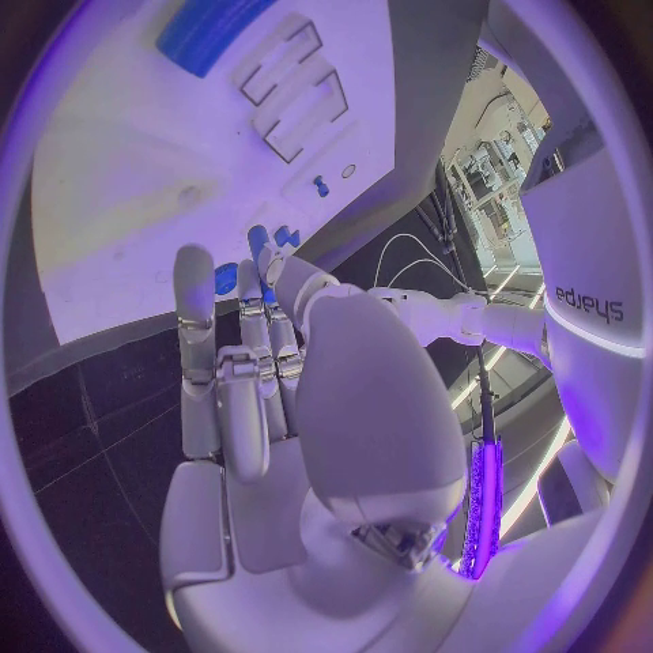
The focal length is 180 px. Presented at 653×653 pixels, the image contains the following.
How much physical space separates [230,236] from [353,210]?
260mm

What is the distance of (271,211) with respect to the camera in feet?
0.71

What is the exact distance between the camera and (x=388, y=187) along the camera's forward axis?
1.123 ft

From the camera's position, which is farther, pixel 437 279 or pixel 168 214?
pixel 437 279

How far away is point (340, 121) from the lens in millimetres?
141

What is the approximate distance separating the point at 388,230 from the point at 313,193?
0.56 m

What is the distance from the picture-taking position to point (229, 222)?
7.40 inches

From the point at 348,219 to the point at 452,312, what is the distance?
12.27 inches

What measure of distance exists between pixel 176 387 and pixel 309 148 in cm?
86.3

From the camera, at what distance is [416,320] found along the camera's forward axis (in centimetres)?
34.9

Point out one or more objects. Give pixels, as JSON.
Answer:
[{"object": "board", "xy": [123, 204]}]

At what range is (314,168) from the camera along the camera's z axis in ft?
0.61

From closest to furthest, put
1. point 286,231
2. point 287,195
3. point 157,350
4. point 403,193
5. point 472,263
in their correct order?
point 287,195
point 286,231
point 403,193
point 157,350
point 472,263

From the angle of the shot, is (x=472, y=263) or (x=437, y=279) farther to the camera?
(x=472, y=263)

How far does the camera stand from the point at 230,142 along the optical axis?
10.8 cm

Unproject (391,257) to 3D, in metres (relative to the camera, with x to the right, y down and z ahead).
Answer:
(0.288, -0.219, 0.691)

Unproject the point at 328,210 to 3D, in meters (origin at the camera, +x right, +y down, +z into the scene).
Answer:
(0.016, -0.163, 0.300)

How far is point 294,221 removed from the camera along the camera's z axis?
0.877 feet
